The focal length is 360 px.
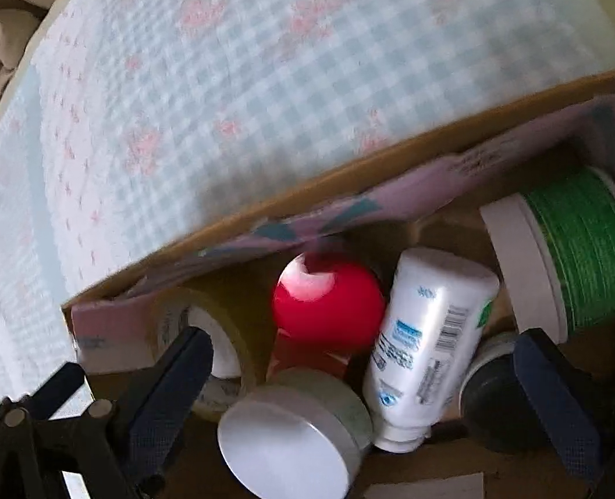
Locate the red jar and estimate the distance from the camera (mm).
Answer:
(326, 301), 162 mm

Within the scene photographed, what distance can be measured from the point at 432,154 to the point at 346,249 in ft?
0.28

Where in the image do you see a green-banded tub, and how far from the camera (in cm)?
[576,266], 9.2 cm

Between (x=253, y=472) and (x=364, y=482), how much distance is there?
0.07 metres

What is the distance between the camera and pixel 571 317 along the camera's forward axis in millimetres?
96

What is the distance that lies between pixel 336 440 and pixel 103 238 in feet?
0.94

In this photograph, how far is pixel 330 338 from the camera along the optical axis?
6.53 inches

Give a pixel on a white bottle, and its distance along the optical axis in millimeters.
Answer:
(431, 345), 139 millimeters

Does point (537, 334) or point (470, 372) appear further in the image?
point (470, 372)

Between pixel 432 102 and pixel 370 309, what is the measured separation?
4.26 inches

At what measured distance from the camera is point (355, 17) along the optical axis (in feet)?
0.57

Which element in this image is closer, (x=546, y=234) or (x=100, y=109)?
(x=546, y=234)

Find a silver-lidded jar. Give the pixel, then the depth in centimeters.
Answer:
[294, 449], 13.3 centimeters

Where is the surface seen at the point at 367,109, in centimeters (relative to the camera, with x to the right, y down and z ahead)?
(3.1, -7.5, 17.9)

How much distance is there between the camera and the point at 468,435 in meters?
0.17

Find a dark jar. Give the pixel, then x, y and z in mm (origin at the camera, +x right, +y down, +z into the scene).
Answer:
(494, 408), at (76, 69, 124)

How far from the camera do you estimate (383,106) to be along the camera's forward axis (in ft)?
0.57

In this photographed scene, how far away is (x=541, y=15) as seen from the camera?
0.12m

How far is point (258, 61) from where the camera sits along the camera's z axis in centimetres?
20.6

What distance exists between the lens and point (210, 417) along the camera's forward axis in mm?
215

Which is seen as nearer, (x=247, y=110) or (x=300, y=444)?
(x=300, y=444)

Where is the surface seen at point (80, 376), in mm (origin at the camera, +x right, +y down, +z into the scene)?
(-142, 78, 176)
